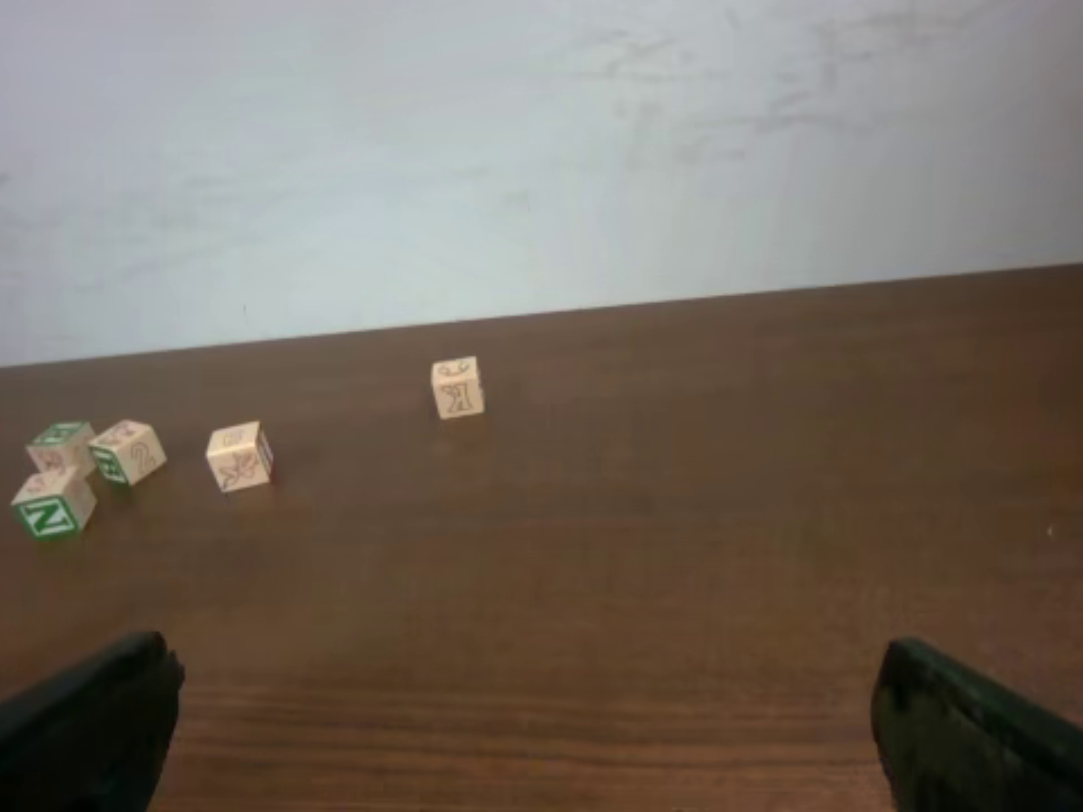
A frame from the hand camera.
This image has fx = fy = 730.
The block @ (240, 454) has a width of 37 millimetres.
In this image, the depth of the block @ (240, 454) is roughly 447 millimetres.
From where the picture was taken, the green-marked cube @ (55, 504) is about 434 millimetres away.
